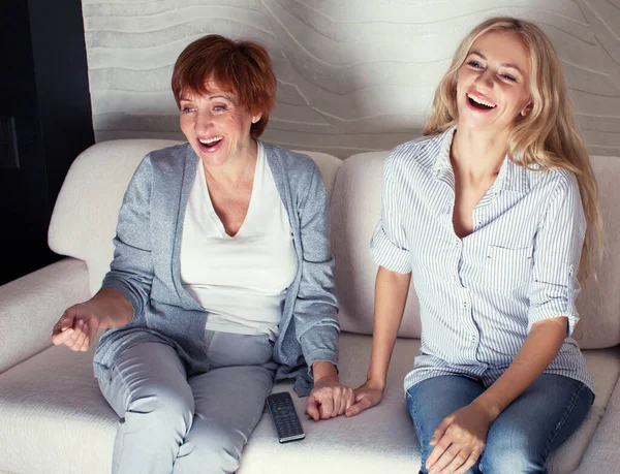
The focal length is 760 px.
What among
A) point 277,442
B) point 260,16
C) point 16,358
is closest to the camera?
point 277,442

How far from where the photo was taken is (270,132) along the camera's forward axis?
2357 millimetres

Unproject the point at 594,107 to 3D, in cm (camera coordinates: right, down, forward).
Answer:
(78, -35, 207)

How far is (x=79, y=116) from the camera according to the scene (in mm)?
2467

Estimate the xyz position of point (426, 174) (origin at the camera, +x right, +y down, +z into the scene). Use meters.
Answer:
(0.25, -0.14, 1.63)

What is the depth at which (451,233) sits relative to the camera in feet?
5.13

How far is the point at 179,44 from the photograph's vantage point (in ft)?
7.72

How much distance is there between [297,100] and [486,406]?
3.94ft

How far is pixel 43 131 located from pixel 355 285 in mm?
1097

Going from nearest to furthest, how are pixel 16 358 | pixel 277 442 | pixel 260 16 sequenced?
pixel 277 442, pixel 16 358, pixel 260 16

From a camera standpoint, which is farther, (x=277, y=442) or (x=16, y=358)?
(x=16, y=358)

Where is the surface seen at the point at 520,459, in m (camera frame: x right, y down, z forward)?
(0.37, 0.39, 1.33)

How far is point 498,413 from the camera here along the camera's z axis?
4.65 feet

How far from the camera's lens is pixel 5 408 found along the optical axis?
66.5 inches

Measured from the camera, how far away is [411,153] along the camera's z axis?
168cm

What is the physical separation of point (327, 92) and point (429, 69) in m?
0.31

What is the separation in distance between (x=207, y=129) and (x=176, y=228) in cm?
24

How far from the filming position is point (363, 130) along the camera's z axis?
2.25 metres

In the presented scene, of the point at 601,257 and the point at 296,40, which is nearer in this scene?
the point at 601,257

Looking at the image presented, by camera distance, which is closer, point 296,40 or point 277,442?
point 277,442

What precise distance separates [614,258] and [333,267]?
70 cm

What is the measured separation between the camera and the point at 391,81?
86.0 inches

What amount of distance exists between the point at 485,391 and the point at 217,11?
1429 millimetres
